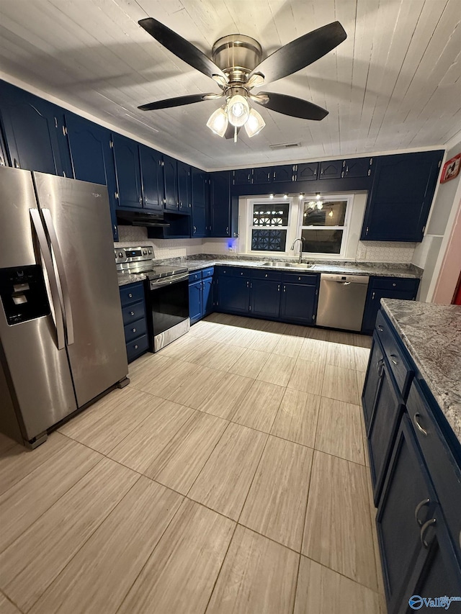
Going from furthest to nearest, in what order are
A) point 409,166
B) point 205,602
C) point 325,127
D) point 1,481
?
point 409,166, point 325,127, point 1,481, point 205,602

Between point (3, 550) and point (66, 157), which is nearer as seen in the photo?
point (3, 550)

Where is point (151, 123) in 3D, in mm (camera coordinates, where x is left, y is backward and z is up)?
(814, -2482, 1895)

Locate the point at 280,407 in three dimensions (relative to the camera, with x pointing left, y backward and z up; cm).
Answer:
(-43, -208, -87)

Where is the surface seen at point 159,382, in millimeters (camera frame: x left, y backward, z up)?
(703, -2385, -749)

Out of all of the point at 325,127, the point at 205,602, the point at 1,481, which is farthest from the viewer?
the point at 325,127

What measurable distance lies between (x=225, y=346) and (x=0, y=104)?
114 inches

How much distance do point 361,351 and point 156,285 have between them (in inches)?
105

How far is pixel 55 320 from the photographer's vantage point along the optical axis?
1.64 metres

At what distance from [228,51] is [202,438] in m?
2.48

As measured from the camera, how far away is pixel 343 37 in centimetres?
97

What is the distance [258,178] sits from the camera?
12.8 ft

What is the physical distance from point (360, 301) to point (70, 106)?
389 centimetres

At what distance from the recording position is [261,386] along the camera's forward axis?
2.35m

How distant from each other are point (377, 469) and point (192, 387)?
5.06ft

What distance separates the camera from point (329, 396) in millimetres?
2215

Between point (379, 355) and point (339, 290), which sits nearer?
point (379, 355)

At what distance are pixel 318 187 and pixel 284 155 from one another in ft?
2.22

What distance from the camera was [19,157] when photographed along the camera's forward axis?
183 centimetres

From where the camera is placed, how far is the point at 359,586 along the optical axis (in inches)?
40.7

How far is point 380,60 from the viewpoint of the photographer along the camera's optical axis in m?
1.51

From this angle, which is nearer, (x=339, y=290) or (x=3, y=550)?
(x=3, y=550)

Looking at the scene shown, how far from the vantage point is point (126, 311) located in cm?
250
